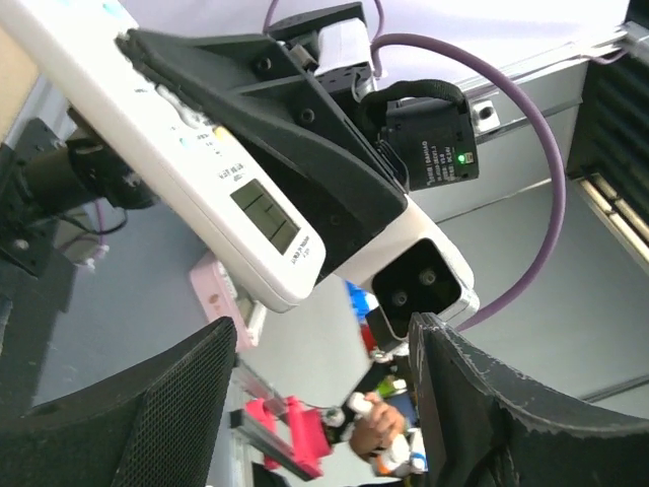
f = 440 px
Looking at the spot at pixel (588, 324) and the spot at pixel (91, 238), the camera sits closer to the spot at pixel (91, 238).
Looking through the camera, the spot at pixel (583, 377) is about 2.61 m away.
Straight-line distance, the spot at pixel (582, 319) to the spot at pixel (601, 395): 0.51 m.
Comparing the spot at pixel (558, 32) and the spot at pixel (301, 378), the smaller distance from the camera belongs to the spot at pixel (558, 32).
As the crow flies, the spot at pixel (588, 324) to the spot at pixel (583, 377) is 0.38 m.
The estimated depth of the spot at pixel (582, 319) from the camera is 2.81 m.
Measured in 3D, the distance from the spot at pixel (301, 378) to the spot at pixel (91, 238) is 2.24 m.
